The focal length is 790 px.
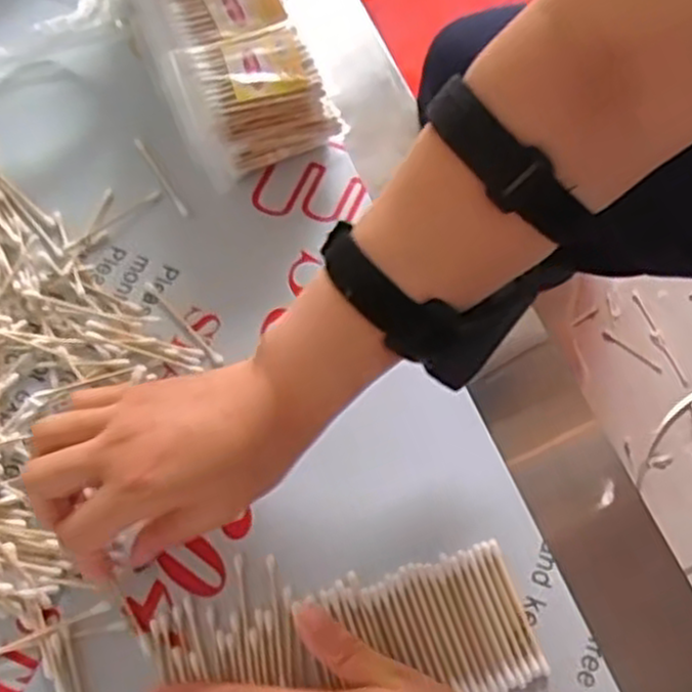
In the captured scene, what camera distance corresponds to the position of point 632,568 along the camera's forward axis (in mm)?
806

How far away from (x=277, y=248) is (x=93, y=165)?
14.6 centimetres

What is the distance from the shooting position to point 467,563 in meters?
0.423

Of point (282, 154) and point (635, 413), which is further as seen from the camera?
point (635, 413)

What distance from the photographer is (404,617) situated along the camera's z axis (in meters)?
0.414

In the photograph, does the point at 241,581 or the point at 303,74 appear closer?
the point at 241,581

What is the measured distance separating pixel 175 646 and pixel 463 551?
156 millimetres

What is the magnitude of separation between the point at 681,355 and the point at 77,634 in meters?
0.775

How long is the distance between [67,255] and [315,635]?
0.277m

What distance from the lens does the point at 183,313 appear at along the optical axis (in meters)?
0.489

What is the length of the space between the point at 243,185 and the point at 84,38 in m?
0.143

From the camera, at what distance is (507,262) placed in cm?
34.9

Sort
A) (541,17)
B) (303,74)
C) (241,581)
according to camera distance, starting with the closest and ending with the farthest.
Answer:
1. (541,17)
2. (241,581)
3. (303,74)

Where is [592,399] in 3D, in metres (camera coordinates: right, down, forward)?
(0.300, 0.064, 0.933)

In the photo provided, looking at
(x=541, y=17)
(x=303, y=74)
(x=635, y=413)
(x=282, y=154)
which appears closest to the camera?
(x=541, y=17)

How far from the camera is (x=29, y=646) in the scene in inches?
16.53

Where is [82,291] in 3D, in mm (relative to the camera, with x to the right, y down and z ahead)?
(-159, -34, 492)

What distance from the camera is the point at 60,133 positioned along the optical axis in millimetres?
550

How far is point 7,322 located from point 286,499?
0.644 feet

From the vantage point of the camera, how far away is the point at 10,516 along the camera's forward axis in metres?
0.441

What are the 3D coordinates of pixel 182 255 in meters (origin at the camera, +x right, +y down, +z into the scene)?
(-0.102, -0.058, 0.507)

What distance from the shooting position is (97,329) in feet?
1.564
